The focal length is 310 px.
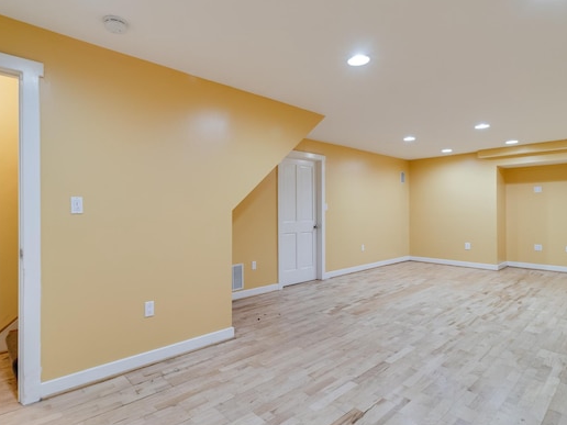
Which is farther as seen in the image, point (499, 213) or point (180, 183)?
point (499, 213)

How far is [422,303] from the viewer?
4.16 m

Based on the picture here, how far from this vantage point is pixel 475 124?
439 centimetres

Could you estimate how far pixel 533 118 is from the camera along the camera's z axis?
4077mm

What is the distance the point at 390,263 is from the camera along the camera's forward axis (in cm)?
696

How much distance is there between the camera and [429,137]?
203 inches

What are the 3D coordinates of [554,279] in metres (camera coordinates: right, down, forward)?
(4.71, 1.17, 5.58)

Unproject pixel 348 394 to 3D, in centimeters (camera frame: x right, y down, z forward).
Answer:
(44, 124, 211)

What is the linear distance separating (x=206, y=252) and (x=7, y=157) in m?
1.96

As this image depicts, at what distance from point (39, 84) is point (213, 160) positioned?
4.38 ft

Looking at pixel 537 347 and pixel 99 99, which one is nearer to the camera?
pixel 99 99

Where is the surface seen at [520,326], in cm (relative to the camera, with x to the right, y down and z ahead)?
(251, 122, 338)

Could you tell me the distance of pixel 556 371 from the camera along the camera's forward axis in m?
2.47

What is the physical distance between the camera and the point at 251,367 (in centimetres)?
245

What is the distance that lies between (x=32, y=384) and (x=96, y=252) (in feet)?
2.96

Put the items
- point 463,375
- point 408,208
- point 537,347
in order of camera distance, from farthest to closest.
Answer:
point 408,208 → point 537,347 → point 463,375

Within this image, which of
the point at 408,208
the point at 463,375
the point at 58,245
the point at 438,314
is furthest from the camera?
the point at 408,208

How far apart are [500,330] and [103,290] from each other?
378 centimetres

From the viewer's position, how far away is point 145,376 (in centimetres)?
227

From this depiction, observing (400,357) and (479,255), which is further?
(479,255)

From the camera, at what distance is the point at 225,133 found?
115 inches

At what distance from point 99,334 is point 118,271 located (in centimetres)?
46

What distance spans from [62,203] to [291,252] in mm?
3435
